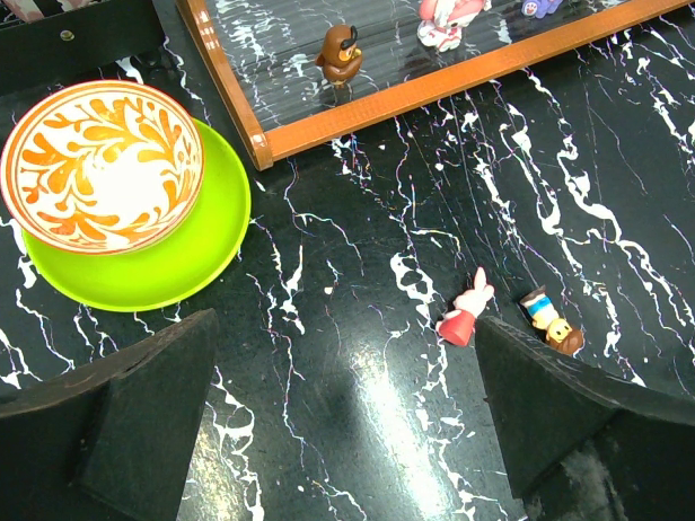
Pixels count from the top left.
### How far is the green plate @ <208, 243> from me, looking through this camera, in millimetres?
315 millimetres

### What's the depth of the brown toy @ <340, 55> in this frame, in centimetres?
30.8 centimetres

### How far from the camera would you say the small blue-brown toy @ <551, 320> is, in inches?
12.3 inches

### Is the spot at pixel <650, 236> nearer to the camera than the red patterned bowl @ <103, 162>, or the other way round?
the red patterned bowl @ <103, 162>

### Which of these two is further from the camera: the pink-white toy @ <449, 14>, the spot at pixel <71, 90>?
the pink-white toy @ <449, 14>

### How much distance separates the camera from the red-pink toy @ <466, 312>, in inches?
12.0 inches

